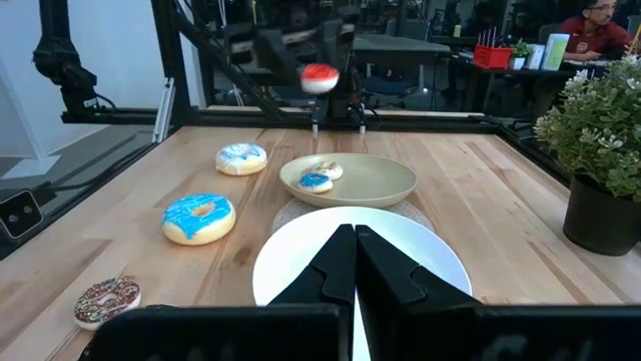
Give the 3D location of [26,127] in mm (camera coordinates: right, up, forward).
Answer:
(-2115, 382, 2279)

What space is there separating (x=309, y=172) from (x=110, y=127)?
24.36 inches

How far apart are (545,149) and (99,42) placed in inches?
127.31

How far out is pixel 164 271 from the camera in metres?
0.330

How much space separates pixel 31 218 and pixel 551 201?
682mm

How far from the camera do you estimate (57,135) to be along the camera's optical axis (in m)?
2.484

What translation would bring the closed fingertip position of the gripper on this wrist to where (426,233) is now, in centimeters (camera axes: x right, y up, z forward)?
(9.4, -3.5, 23.4)

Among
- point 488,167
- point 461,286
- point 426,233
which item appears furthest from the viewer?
point 488,167

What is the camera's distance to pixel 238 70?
29.00 inches

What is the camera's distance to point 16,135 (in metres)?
2.320

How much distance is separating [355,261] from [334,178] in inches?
16.57

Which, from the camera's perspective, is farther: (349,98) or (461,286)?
(349,98)

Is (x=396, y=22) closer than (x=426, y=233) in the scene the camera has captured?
No

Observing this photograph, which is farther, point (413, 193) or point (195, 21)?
point (195, 21)

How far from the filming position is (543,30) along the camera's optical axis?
8.311ft

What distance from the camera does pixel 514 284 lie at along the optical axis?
1.064ft

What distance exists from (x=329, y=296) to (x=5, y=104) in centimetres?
312.2

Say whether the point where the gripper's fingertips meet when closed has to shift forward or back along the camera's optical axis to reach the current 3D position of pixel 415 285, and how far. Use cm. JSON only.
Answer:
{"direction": "back", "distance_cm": 4.4}

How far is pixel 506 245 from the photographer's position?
382 mm

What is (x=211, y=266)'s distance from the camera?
34.0 cm

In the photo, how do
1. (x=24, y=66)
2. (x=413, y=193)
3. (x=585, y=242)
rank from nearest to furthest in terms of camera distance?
(x=585, y=242) → (x=413, y=193) → (x=24, y=66)

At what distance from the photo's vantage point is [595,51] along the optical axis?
2.397 m

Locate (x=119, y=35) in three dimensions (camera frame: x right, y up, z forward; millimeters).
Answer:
(-1776, 1257, 2777)

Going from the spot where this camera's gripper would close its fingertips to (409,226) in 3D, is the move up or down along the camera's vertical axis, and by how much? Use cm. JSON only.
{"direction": "down", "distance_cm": 2.9}

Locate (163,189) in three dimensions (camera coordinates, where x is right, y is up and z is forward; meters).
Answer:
(-0.245, -0.010, 0.489)

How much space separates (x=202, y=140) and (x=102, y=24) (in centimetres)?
279.1

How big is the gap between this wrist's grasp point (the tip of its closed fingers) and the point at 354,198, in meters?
0.349
